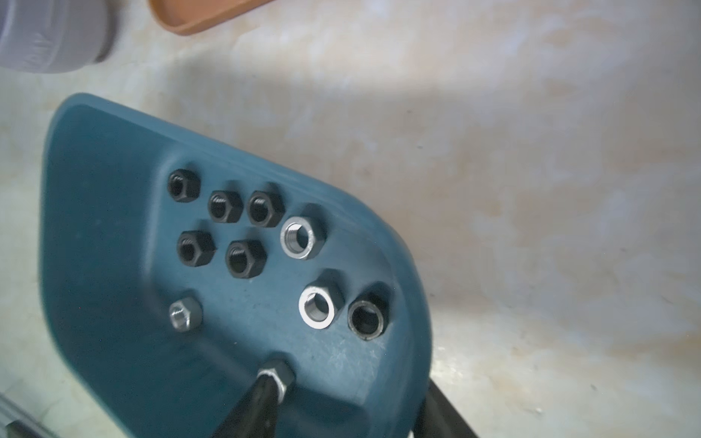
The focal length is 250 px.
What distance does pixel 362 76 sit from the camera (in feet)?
0.473

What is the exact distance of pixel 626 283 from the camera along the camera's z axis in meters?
0.108

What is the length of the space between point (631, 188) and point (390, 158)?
0.100 meters

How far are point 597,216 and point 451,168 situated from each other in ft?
0.204

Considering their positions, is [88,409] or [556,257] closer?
[556,257]

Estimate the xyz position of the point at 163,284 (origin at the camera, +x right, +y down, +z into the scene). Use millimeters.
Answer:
(-137, 45, 179)

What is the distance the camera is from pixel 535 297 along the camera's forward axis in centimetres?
12.0

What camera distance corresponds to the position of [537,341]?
0.393 feet

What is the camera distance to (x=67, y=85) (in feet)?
0.820

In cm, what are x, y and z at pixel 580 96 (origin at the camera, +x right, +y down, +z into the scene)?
(9.6, -4.8, 11.2)

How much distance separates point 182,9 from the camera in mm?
184

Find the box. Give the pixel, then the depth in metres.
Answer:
(104, 229), 0.163 metres

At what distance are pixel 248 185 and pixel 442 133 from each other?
10.7 centimetres

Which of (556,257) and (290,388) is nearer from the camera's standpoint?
(556,257)

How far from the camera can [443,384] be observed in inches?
5.33

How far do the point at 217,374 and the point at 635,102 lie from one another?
24.8 cm

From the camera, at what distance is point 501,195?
0.123 metres

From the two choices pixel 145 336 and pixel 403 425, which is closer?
pixel 403 425
